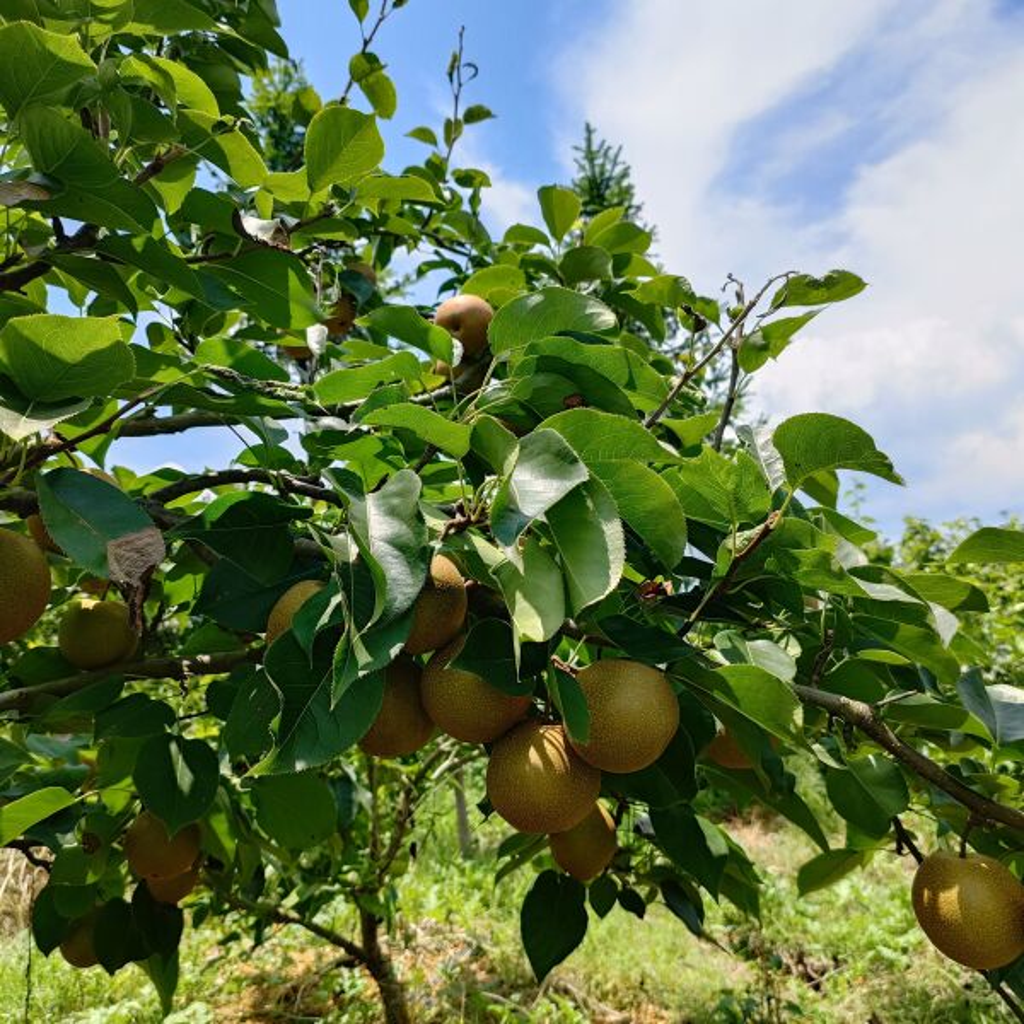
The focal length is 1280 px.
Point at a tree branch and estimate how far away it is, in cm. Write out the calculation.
Location: (244, 478)
Edge pixels: (147, 495), (342, 500)
Span in pixels = √((342 − 147)² + (500 − 495)²) = 195 px
True span ≈ 16.0 cm
Depth = focal length × true span / span in pixels = 1280 × 16.0 / 195 = 105.0 cm
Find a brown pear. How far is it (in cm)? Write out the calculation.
Location: (540, 780)
Edge pixels: (499, 739), (581, 820)
Span in pixels = √((581 − 499)² + (820 − 739)²) = 115 px
True span ≈ 7.8 cm
Depth = focal length × true span / span in pixels = 1280 × 7.8 / 115 = 86.8 cm
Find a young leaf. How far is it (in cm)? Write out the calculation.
Location: (828, 448)
Edge pixels: (772, 437), (891, 461)
Span in pixels = √((891 − 772)² + (461 − 437)²) = 121 px
True span ≈ 7.8 cm
Depth = focal length × true span / span in pixels = 1280 × 7.8 / 121 = 82.5 cm
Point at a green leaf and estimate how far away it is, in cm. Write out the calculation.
Location: (393, 543)
Edge pixels: (391, 477), (395, 618)
Span in pixels = √((395 − 391)² + (618 − 477)²) = 141 px
True span ≈ 8.2 cm
Depth = focal length × true span / span in pixels = 1280 × 8.2 / 141 = 74.4 cm
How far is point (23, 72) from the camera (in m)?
0.818
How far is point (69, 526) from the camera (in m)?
0.774
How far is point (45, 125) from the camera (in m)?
0.815
